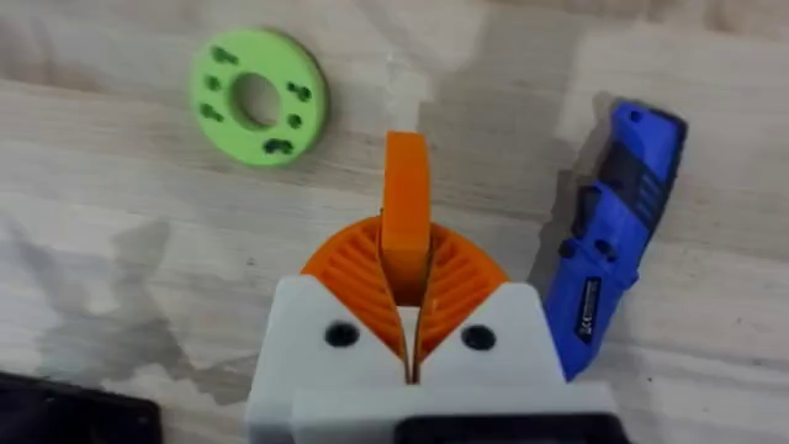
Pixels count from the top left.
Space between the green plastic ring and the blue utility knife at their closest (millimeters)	175
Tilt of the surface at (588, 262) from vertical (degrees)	75
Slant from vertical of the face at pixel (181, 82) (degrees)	90
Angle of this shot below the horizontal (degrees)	67
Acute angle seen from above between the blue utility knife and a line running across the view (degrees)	78
